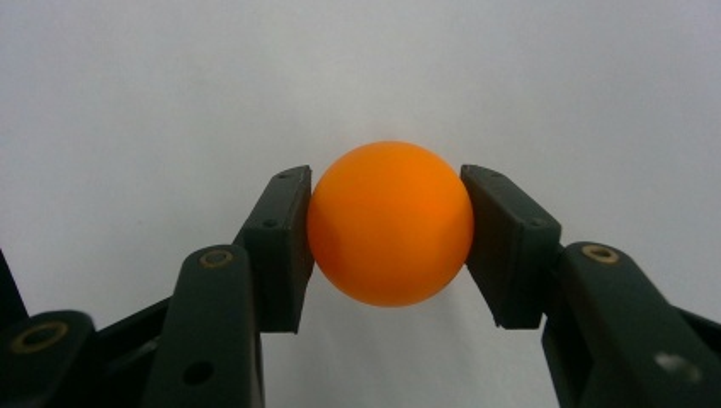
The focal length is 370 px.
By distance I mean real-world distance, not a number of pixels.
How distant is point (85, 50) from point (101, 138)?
0.119ft

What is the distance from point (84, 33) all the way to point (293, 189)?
125 millimetres

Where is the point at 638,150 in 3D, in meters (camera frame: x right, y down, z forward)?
(0.106, -0.021, 0.138)

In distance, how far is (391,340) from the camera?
5.67 inches

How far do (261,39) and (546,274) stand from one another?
13.0 centimetres

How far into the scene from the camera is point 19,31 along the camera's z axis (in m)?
0.148

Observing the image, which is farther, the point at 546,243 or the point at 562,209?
the point at 562,209

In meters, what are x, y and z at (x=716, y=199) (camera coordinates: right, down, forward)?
(0.134, -0.002, 0.137)

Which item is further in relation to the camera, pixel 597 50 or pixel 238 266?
pixel 597 50

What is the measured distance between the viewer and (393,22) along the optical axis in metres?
0.142

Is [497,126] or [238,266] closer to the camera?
[238,266]

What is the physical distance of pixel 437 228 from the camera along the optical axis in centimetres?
8.8

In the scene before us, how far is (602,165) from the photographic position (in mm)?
139

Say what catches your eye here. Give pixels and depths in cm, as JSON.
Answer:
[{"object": "smooth orange ball", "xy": [390, 223], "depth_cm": 8.8}, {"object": "white desk", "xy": [357, 68], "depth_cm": 14.3}]

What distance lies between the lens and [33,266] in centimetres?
14.8

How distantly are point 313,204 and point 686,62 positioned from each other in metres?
0.151

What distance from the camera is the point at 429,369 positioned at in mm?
144

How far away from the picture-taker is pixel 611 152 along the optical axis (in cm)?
13.9
